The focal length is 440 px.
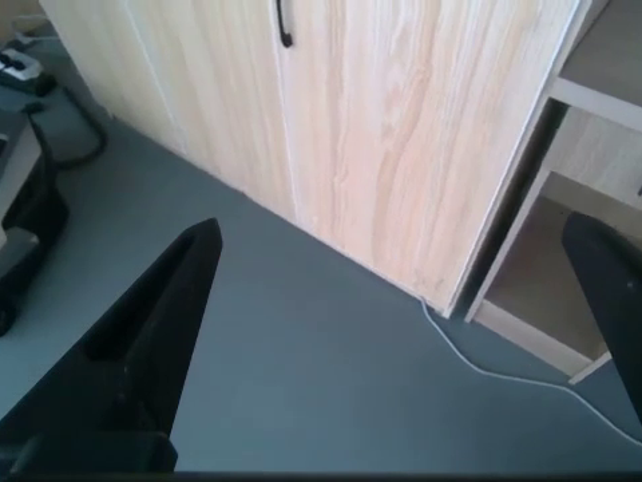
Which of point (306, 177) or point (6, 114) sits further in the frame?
point (6, 114)

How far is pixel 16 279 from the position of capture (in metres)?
1.116

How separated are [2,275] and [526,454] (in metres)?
1.243

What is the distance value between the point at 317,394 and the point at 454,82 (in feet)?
2.354

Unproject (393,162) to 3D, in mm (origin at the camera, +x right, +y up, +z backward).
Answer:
(133, 139, -796)

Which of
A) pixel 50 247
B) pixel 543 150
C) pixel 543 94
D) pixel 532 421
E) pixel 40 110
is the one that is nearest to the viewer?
pixel 543 94

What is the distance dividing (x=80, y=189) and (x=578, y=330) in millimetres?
1368

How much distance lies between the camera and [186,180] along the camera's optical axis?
1.358 meters

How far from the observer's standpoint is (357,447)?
94.3 centimetres

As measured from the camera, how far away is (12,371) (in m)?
1.043

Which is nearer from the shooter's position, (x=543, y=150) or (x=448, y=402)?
(x=543, y=150)

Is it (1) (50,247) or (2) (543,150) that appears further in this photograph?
(1) (50,247)

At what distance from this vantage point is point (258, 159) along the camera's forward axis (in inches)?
41.70

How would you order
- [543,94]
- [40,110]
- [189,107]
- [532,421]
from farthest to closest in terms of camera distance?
1. [40,110]
2. [189,107]
3. [532,421]
4. [543,94]

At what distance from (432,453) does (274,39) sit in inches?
34.54

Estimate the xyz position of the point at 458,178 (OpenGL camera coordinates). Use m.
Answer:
(0.230, 0.102, -0.730)

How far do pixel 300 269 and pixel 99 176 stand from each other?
2.244 ft

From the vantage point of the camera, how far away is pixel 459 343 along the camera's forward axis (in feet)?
3.525

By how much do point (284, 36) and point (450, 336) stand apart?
2.529 ft

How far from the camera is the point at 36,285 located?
3.827ft

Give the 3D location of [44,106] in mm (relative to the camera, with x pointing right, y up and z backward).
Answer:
(-913, 446, -1548)

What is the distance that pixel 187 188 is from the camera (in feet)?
4.399

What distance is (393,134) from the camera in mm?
750
